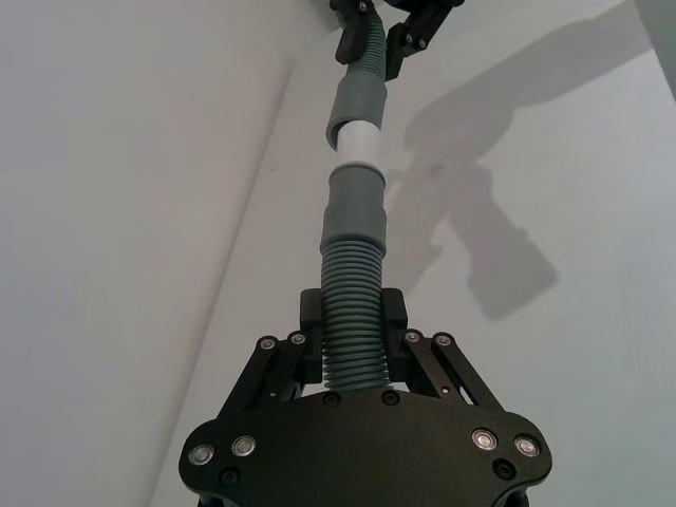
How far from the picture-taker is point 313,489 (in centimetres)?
9.0

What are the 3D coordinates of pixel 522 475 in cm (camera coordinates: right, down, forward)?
(4.3, 5.1, 9.5)

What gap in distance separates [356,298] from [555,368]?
192mm

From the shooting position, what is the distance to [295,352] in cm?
14.5

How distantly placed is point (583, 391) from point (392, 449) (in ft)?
0.73

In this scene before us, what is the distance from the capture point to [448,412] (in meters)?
0.11

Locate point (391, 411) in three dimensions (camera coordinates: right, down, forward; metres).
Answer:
(0.014, 0.041, 0.108)

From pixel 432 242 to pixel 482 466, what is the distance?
30.7cm

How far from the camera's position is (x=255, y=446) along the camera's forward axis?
0.324 ft

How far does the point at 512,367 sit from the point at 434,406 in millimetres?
210

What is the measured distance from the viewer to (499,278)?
0.34 m

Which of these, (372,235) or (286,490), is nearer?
(286,490)

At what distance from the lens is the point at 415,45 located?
0.798 ft

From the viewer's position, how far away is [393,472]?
0.312ft

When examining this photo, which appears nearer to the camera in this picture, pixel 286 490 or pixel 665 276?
pixel 286 490

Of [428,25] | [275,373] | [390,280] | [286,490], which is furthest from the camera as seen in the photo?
[390,280]

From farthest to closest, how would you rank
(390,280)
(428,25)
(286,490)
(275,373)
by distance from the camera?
(390,280) → (428,25) → (275,373) → (286,490)

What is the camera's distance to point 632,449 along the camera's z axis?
23.3 cm

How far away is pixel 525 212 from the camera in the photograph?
1.202 ft

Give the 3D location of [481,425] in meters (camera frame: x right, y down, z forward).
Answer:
(0.037, 0.044, 0.107)

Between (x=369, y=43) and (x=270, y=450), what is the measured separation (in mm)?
209

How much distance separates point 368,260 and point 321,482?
3.65 inches

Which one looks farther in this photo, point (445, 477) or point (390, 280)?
point (390, 280)
